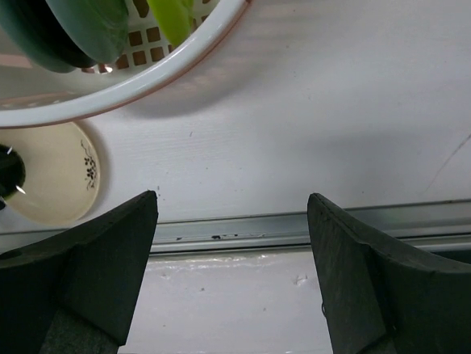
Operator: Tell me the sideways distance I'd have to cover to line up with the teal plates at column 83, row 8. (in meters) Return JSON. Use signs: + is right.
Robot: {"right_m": -0.120}
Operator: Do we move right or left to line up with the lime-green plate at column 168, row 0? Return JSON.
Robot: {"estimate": "left"}
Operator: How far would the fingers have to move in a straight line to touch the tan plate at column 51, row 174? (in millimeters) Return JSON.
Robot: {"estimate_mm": 360}
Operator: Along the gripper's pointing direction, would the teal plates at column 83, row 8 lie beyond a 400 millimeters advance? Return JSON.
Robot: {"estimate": false}
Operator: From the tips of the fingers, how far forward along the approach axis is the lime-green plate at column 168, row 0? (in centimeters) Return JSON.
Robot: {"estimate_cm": 16.5}
